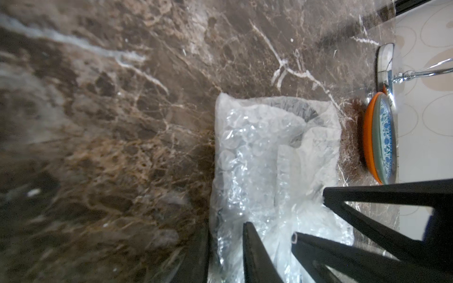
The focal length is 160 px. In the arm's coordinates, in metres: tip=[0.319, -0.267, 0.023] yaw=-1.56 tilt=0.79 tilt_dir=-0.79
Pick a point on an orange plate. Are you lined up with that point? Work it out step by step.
Orange plate: at (366, 137)
Going straight down, the gripper lands at: (224, 231)
Offset right in the image ≈ 0.263 m
Offset up in the image ≈ 0.062 m
Image right, in the arm's axes = (cos(yaw), sin(yaw)) = (cos(-1.56), sin(-1.56)) = (0.011, -1.000)
Image up, in the arm's axes = (-sin(yaw), cos(yaw)) = (1.000, 0.011)
Move = offset right × image right + offset up × image up = 0.263 × (0.011, -1.000) + 0.062 × (1.000, 0.011) = (0.065, -0.262) m
Goal = tip + move = (0.319, -0.267) + (0.065, -0.262) = (0.384, -0.529) m
Distance to move = √(0.065² + (-0.262)²) = 0.270 m
Lined up (within 0.02 m)? 0.270 ≥ 0.02, so no
